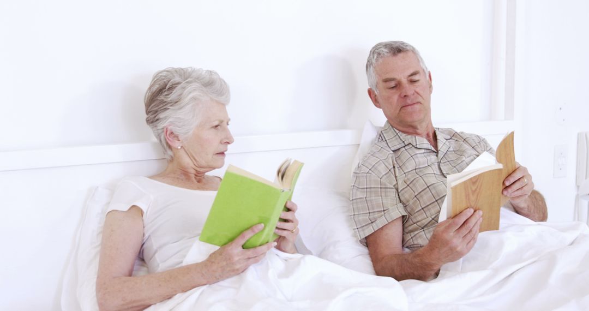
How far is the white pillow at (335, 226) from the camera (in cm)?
167.4
